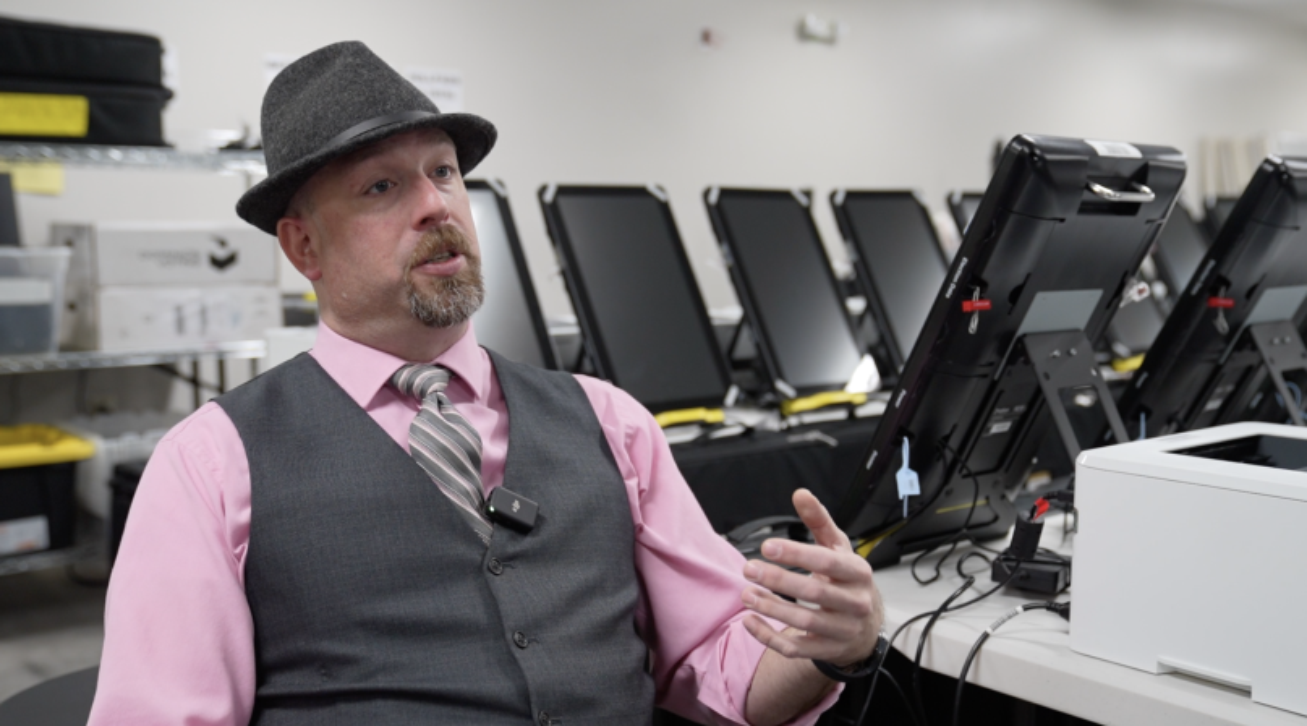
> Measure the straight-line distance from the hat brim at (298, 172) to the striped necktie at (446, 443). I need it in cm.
approx. 31 cm
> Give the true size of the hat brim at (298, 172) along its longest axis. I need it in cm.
approx. 28 cm
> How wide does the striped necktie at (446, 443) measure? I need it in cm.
approx. 7 cm
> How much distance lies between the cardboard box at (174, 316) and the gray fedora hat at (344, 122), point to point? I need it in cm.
approx. 202 cm
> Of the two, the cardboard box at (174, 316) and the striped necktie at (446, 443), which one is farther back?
the cardboard box
